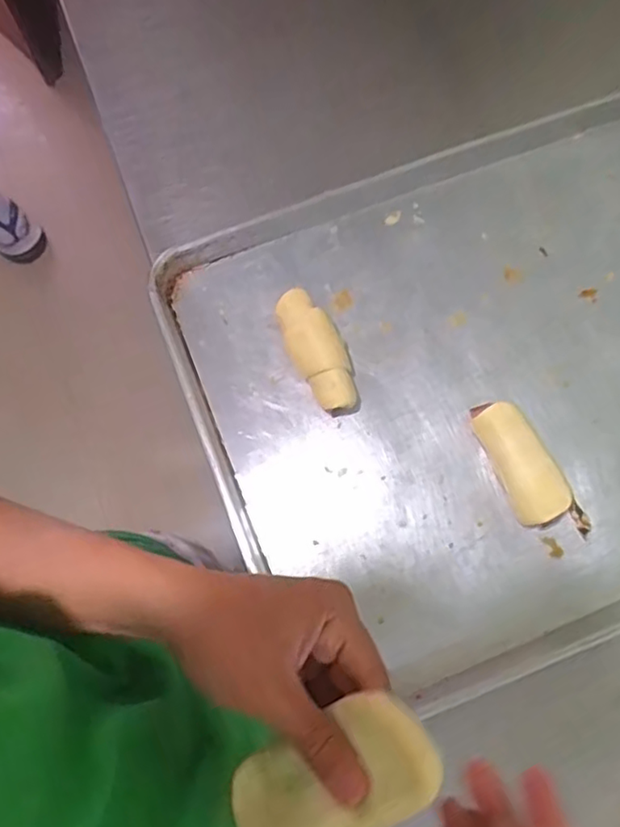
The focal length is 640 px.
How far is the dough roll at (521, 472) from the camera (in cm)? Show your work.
Edge pixels: (493, 403), (552, 521)
Physical span ~ 10.2 cm
Apparent span = sqrt((552 - 493)**2 + (521 - 403)**2) = 132 px
Depth = focal length * physical span / apparent span = 640 * 10.2 / 132 = 49.5 cm
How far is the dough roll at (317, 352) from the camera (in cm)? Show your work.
Edge pixels: (288, 290), (352, 413)
Physical span ~ 11.3 cm
Apparent span = sqrt((352 - 288)**2 + (413 - 290)**2) = 139 px
Depth = focal length * physical span / apparent span = 640 * 11.3 / 139 = 52.0 cm
